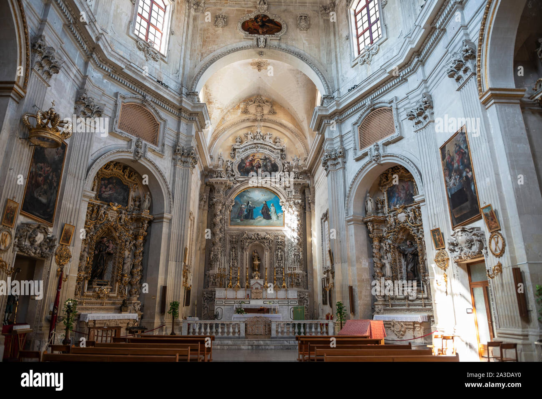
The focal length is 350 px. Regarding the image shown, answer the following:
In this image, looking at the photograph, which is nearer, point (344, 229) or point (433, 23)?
point (433, 23)

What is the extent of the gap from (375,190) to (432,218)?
4222mm

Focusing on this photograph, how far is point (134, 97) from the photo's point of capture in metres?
14.5

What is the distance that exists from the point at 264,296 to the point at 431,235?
448 inches

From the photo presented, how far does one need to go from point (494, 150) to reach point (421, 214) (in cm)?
489

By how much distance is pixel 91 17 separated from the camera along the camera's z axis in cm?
1203

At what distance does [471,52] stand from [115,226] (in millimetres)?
13403

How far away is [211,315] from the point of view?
66.5 feet

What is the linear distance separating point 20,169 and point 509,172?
1185 centimetres

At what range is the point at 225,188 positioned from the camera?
75.8 ft

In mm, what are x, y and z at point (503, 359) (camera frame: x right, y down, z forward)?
(4824, 3318, 7359)

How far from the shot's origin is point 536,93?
28.0 ft

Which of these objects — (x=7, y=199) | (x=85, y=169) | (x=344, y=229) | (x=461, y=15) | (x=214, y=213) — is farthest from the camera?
(x=214, y=213)

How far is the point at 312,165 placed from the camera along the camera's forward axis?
73.6 feet

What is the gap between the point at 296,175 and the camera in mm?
23906

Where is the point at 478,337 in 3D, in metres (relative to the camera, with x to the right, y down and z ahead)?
(5.65, 3.76, 9.66)

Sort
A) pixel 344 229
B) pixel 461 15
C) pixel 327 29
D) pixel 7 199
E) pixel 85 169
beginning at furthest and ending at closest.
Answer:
pixel 327 29, pixel 344 229, pixel 85 169, pixel 461 15, pixel 7 199

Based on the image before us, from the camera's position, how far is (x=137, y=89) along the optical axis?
14.6m

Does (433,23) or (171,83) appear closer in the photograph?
(433,23)

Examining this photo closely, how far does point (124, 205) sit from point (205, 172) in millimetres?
8941

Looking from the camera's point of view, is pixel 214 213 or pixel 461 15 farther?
pixel 214 213

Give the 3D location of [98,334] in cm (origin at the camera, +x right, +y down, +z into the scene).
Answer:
(-564, 442, 1159)

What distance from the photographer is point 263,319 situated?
1442cm
